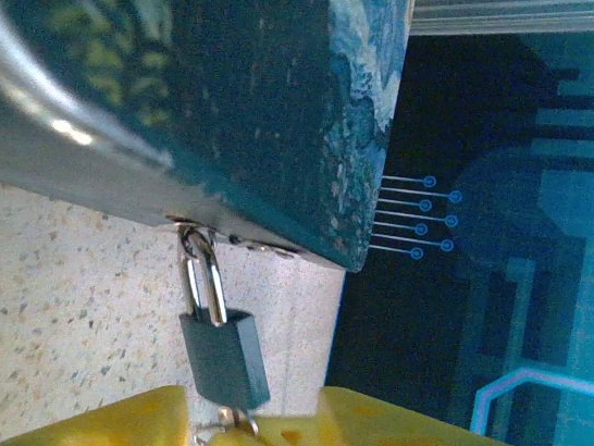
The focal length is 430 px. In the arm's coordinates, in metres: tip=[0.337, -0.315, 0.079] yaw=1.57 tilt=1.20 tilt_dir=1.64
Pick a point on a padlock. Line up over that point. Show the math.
Padlock: at (224, 357)
Spot straight below the gripper: (28, 341)
Offset right in the picture ≈ 0.011 m
Offset up in the picture ≈ 0.003 m
Picture right, in the arm's axes = (cos(yaw), sin(yaw)) = (cos(1.57), sin(1.57)) = (0.001, 1.000)
Picture up, in the arm's axes = (-sin(yaw), cos(yaw)) = (-1.000, 0.001)
Move = offset right × picture right + offset up × picture up = 0.011 × (0.001, 1.000) + 0.003 × (-1.000, 0.001) = (-0.003, 0.011) m
New position = tip + move = (0.337, -0.315) + (-0.003, 0.011) = (0.334, -0.304) m
Distance to move = √((-0.003)² + 0.011²) = 0.011 m
Lined up to begin with (within 0.02 m)? 0.011 < 0.02, so yes
